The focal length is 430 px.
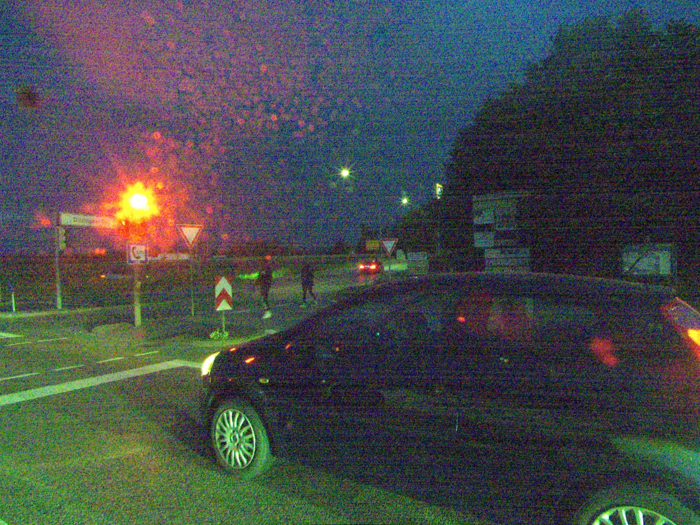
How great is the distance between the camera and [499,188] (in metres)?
25.2

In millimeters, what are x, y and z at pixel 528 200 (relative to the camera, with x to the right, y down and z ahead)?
(8644, -2883, 20721)

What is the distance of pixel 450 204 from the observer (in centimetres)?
2569

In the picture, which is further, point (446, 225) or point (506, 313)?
point (446, 225)

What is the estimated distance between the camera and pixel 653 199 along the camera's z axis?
17.7 metres

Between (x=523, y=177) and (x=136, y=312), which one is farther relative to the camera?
(x=523, y=177)

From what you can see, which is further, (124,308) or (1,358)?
(124,308)

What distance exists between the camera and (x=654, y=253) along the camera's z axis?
739 inches

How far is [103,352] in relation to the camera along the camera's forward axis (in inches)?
324

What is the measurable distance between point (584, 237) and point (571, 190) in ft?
8.07

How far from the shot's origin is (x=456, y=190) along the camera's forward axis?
26305mm

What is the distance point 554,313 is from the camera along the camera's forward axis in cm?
211

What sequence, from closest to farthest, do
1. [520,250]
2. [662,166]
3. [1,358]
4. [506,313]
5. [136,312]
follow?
[506,313], [1,358], [136,312], [662,166], [520,250]

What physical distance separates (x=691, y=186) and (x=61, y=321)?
88.3 feet

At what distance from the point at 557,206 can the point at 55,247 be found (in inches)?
849

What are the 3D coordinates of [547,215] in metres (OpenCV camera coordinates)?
(9.45, -2.15, 20.47)

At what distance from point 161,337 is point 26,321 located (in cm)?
733

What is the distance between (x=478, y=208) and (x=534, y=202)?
487cm

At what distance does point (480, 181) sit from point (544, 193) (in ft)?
28.6

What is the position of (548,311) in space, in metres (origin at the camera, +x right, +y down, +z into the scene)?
(1.04, 0.25, 2.23)

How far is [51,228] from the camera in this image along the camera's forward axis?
17109 mm

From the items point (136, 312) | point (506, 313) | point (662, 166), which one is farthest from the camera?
point (662, 166)

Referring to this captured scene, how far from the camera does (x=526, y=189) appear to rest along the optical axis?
22.2 m
